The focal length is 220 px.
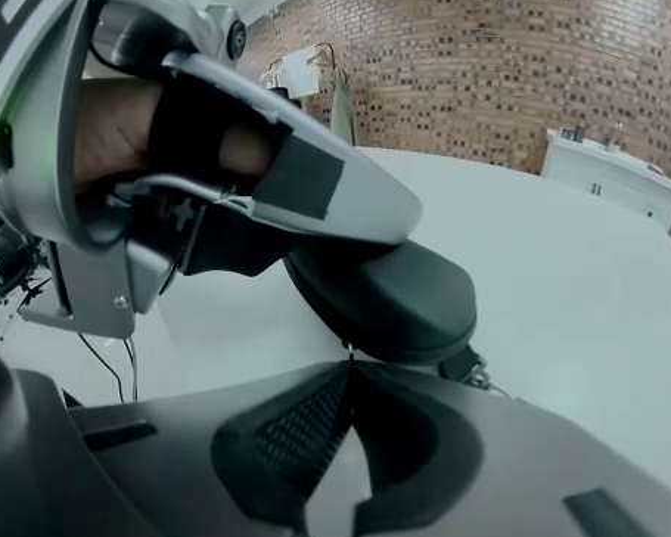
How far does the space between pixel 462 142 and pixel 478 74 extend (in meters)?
0.595

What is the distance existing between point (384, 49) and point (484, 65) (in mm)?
950

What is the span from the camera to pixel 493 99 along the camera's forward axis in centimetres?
123.3

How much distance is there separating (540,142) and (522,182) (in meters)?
1.683

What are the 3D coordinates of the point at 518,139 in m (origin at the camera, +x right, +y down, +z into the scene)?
(1.445, -1.012, 1.276)

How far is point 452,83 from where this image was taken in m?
1.365

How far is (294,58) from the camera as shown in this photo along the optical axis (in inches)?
67.50

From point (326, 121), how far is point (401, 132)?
991mm

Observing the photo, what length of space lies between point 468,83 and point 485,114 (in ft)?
0.977

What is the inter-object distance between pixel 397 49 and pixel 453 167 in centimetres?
207.4

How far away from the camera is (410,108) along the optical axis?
1.731 meters

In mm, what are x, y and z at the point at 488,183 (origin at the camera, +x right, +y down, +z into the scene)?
(275, -150, 332)

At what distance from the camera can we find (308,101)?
2.356m

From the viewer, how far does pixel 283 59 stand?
1.800m

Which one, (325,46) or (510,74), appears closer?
(510,74)

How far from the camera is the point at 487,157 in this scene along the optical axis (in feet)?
5.017

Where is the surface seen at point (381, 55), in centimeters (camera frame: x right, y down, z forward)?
(40.6, -202.3, 156.9)

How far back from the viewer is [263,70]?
2.536m

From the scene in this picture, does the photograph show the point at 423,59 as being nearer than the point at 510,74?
No

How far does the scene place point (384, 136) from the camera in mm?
2089
